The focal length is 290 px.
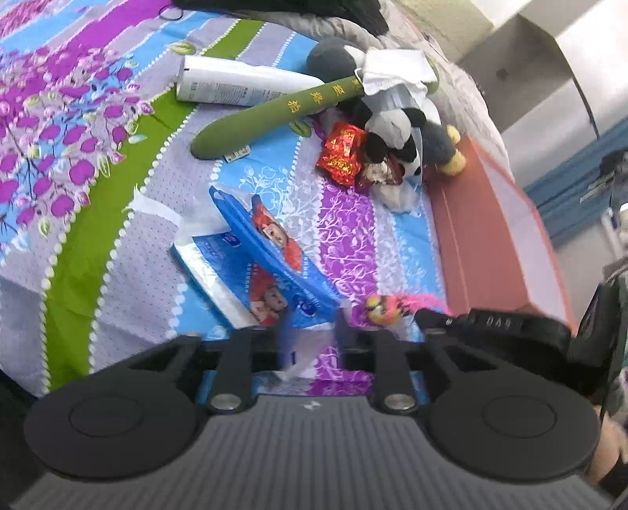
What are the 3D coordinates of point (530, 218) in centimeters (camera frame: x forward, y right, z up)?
(57.0, 52.7, 7.0)

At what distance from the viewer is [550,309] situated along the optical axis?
454 millimetres

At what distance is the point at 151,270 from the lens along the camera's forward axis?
0.640 ft

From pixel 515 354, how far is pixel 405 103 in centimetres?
35.2

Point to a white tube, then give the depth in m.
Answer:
[243,84], 0.306 m

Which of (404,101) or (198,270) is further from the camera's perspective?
(404,101)

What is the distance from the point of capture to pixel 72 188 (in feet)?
0.539

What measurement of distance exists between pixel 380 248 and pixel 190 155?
23.8 centimetres

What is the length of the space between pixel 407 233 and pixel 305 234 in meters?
0.170

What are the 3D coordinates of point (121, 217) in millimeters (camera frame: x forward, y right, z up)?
(196, -152, 24)

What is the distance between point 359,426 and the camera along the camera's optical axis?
0.052 metres

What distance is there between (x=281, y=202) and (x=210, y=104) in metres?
0.163

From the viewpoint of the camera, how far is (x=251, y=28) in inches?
17.07

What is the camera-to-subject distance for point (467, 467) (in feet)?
0.119

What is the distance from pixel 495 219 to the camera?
353 millimetres

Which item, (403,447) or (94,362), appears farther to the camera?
(94,362)

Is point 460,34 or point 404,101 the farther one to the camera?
point 460,34

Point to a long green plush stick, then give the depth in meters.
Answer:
[271,114], 0.299 meters

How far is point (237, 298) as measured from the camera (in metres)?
0.214
